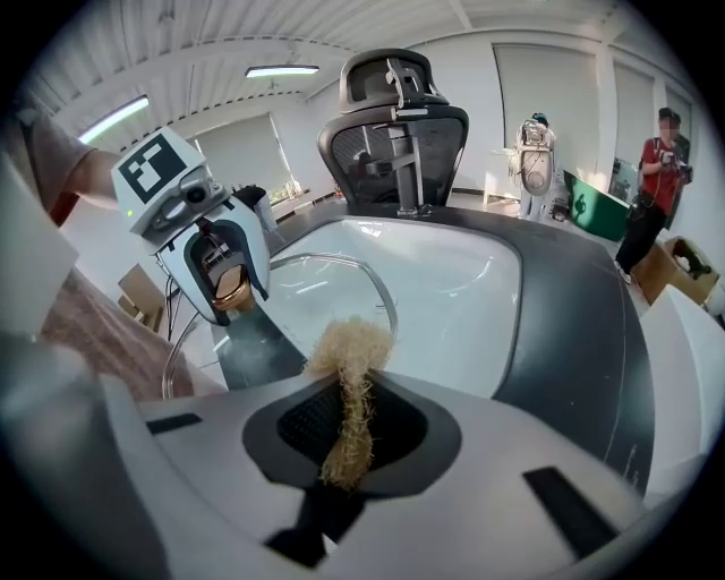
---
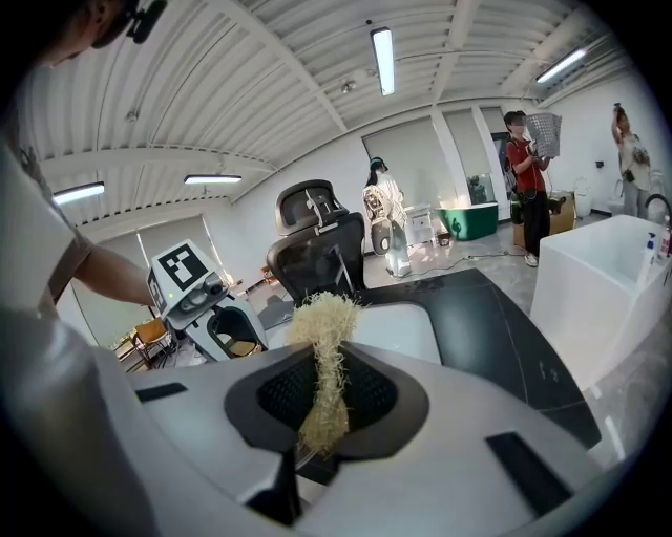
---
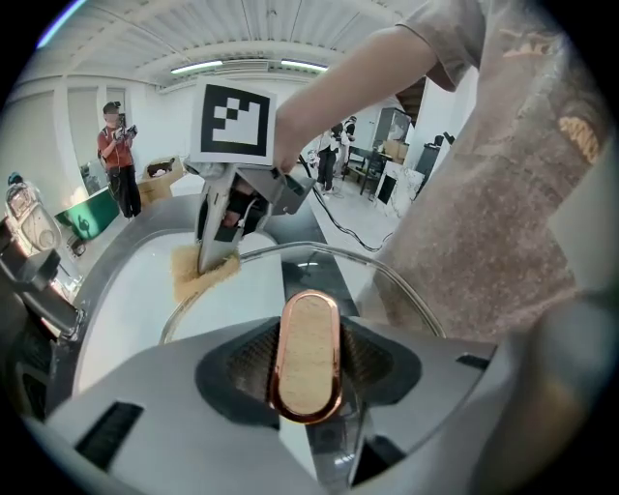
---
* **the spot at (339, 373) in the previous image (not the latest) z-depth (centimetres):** 9
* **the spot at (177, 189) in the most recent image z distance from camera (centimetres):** 86
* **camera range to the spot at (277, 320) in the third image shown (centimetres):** 9
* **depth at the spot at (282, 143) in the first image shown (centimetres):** 307
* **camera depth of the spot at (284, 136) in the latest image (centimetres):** 13
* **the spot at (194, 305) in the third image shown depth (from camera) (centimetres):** 14
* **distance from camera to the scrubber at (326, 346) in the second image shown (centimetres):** 9
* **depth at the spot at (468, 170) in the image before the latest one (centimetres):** 237
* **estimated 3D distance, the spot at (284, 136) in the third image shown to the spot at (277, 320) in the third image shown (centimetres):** 17
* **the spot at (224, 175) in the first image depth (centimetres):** 268
